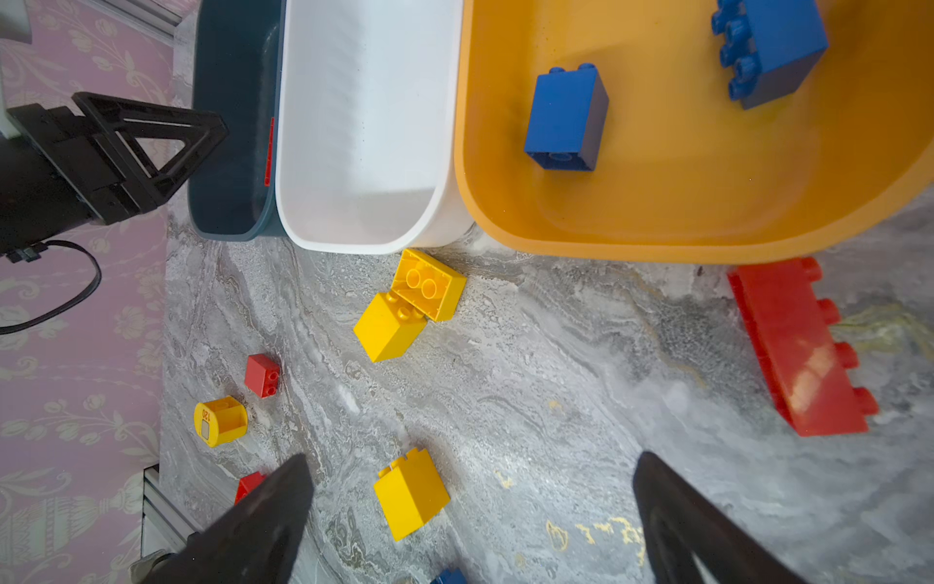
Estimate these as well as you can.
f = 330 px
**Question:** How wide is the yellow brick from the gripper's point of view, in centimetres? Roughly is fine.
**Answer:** around 4 cm

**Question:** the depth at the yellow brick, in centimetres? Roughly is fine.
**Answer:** around 22 cm

